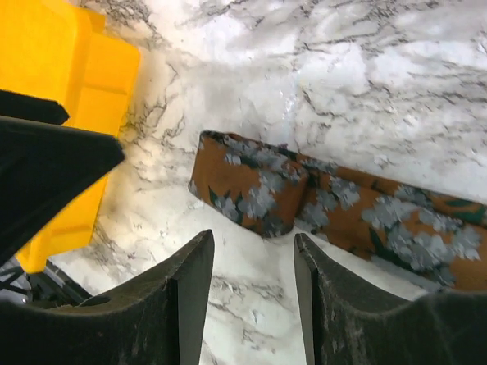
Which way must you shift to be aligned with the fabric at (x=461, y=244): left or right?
right

